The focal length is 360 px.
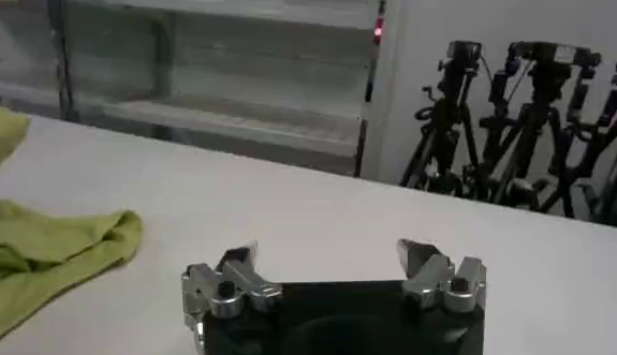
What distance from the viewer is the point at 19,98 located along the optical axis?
132.0cm

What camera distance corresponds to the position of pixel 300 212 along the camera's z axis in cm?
46.4

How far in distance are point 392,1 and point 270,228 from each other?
1.206 metres

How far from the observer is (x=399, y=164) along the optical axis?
1.537 m

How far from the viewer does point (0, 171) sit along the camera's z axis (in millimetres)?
506

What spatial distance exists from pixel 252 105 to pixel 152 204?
3.459ft

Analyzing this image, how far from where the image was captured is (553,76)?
0.998 metres

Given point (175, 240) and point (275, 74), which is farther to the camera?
point (275, 74)

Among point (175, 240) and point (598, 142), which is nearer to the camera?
point (175, 240)

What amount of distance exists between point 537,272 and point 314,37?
1.181 meters

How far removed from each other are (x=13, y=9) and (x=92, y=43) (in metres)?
0.826

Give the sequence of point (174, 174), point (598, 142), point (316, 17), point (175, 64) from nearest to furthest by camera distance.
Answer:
point (174, 174)
point (316, 17)
point (598, 142)
point (175, 64)

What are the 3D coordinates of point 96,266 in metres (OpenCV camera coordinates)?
(-0.187, 0.078, 0.318)

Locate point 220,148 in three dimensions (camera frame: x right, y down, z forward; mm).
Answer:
(-380, -126, 1556)

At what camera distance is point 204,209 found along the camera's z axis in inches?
17.71

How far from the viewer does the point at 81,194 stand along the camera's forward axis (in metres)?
0.458

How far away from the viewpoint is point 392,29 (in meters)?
1.334

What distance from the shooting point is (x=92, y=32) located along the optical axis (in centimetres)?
118.9

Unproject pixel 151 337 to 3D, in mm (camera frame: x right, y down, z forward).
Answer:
(-111, 113, 255)

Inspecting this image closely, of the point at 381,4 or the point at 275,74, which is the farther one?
the point at 275,74

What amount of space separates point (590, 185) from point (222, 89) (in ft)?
4.764

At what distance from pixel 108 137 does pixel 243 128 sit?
484mm

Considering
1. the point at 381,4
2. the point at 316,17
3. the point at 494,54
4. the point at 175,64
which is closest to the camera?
the point at 381,4
